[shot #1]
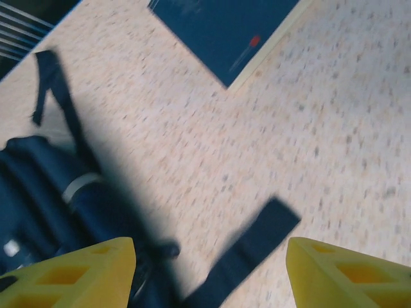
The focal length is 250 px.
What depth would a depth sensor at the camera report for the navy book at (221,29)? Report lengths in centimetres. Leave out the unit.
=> 20
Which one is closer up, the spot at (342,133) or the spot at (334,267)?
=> spot at (334,267)
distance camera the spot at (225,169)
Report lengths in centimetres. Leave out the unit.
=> 20
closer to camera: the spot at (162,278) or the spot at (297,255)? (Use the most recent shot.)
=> spot at (297,255)
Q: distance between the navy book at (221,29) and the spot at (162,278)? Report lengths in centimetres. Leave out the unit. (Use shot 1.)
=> 21
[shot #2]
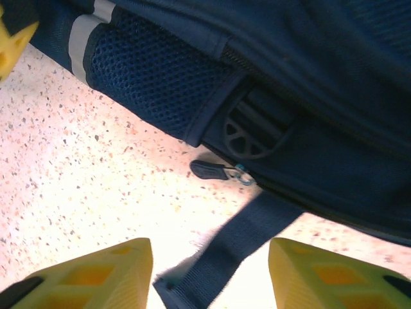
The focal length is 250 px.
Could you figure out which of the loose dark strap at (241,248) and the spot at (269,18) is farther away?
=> loose dark strap at (241,248)
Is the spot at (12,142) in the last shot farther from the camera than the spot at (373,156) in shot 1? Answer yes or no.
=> yes
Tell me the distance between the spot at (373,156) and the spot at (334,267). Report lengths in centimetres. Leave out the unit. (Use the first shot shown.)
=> 11
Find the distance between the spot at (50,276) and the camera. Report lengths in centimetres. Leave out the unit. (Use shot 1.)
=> 7
